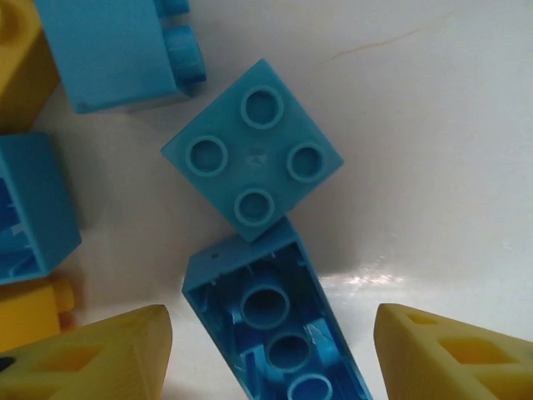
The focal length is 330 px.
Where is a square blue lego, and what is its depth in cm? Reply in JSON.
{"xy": [254, 154], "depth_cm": 7.6}
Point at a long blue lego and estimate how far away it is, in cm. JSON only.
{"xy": [275, 333], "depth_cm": 8.8}
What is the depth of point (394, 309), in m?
0.09
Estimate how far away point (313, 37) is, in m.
0.09
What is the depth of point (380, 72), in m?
0.09
